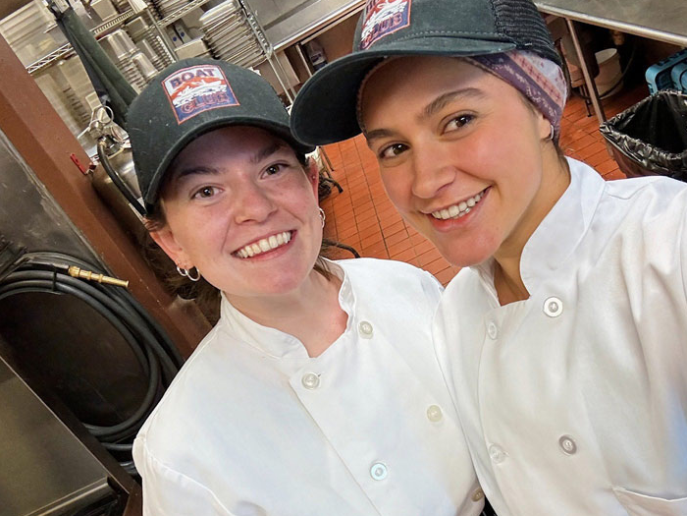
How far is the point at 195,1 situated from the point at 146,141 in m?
5.53

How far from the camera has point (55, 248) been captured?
220cm

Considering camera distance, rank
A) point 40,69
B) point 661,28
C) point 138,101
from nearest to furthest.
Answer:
point 138,101 → point 661,28 → point 40,69

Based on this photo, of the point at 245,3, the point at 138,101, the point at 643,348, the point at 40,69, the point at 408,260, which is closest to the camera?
the point at 643,348

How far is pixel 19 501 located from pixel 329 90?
2.29 metres

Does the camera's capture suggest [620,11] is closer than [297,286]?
No

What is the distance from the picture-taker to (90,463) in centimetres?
240

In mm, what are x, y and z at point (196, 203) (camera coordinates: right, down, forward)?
(-303, -112, 1140)

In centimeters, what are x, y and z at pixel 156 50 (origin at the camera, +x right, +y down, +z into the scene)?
(-201, -223, 592)

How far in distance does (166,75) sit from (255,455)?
814 mm

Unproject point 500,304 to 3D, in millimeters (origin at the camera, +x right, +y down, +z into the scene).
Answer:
(309, 90, 1074)

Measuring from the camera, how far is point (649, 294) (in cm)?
75

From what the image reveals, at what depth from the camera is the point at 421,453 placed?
1204mm

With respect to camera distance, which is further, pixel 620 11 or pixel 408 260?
pixel 408 260

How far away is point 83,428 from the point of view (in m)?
2.15

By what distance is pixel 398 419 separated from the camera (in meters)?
1.22

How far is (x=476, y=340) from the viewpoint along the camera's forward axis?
1142mm

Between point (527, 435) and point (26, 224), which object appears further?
point (26, 224)

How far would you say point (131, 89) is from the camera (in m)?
2.65

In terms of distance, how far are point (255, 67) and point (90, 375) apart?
4.85 m

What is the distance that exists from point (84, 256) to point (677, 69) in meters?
3.17

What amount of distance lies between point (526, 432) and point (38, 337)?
2.14 meters

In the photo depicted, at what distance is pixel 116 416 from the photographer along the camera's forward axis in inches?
104
